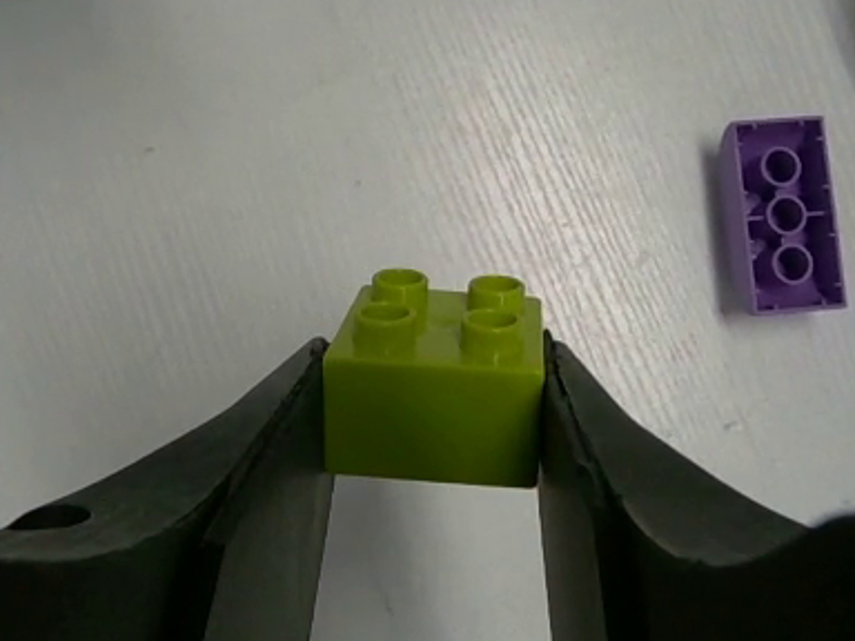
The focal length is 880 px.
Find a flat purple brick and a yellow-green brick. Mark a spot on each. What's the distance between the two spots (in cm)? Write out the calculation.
Flat purple brick: pixel (787, 214), depth ~ 28.8 cm
Yellow-green brick: pixel (435, 363), depth ~ 12.3 cm
Gap in the image plane ~ 11.3 cm
Depth gap = 28.8 - 12.3 = 16.5 cm
Distance = sqrt(gap in the image plane**2 + depth gap**2) = sqrt(11.3**2 + 16.5**2) = 20.0 cm
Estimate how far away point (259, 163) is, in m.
0.297
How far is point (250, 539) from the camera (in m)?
0.086
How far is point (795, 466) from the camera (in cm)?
29.6
